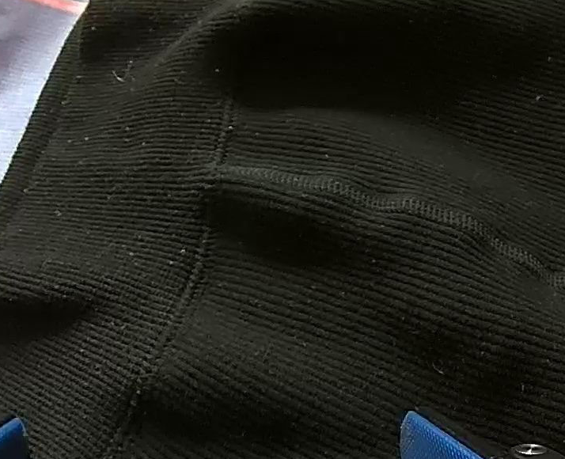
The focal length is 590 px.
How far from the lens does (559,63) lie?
18.6 cm

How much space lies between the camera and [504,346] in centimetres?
14.0

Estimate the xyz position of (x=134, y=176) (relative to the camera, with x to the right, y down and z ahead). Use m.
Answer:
(-0.045, -0.016, 0.176)

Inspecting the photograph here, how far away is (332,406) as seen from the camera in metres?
0.141

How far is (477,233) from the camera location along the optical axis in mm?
154

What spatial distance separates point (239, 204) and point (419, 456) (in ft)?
0.279

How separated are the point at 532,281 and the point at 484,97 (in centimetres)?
6.8

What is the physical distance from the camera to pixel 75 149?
0.184 m

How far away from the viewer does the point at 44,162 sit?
18.3 cm

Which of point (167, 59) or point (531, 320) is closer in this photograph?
point (531, 320)

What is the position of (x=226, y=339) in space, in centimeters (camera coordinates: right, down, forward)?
(-1.4, 2.9, 15.2)

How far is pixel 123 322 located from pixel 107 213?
36 millimetres

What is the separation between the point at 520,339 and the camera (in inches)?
5.46

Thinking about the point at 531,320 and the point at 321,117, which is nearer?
the point at 531,320

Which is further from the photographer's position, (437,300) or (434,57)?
(434,57)

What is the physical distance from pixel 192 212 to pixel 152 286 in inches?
0.97

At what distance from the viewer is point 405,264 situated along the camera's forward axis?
0.505 ft

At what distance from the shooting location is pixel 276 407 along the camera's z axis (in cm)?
14.2

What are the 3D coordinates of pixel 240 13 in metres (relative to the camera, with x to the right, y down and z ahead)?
(-0.013, -0.072, 0.187)

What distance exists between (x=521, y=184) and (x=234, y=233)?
0.293 feet

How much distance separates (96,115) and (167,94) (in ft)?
0.086
